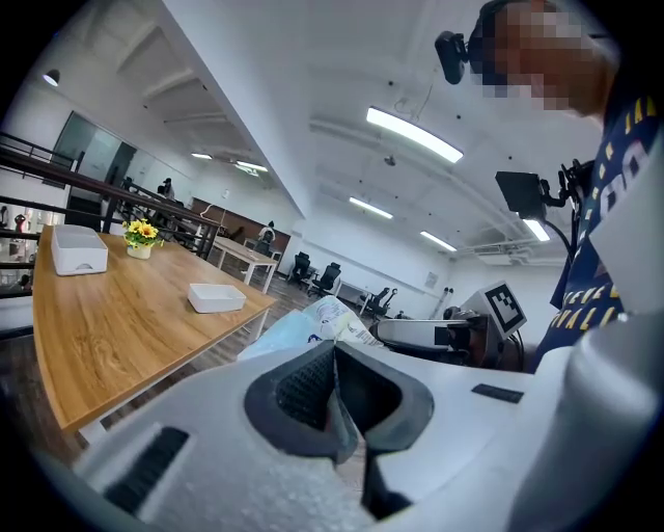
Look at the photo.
Let me know whether pixel [206, 324] is farther from the camera than 0.23 metres. Answer in JSON.
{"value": true}
Let me know whether pixel [331, 157] is farther from the camera than 2 metres. Answer in JSON.
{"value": true}
Let me know whether pixel [229, 156] is farther from the camera than 3 metres. Answer in JSON.
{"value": true}
Let me know whether pixel [307, 201] is farther from the camera than 11 metres. Answer in JSON.
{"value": false}
Let me know whether pixel [323, 248] is farther from the camera than 11 metres. Answer in JSON.
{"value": false}
Let me know whether pixel [313, 118] is farther from the camera than 5 metres. Answer in JSON.
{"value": false}
